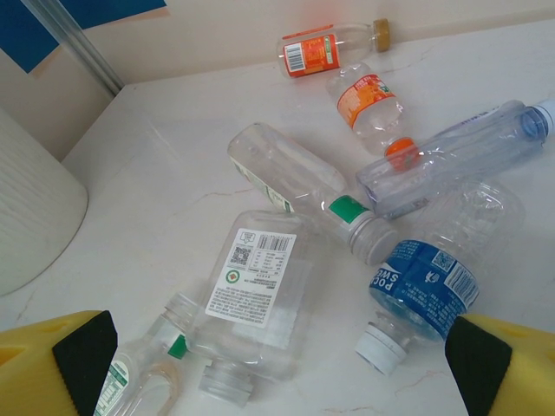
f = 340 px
Still short of the orange-label bottle at pixel (368, 90) after the jaws advance 0.49 meters straight ahead? Answer yes or no.
no
Is the orange-label bottle at pixel (368, 90) found on the right side of the jaws from the camera's view? Answer yes or no.
yes
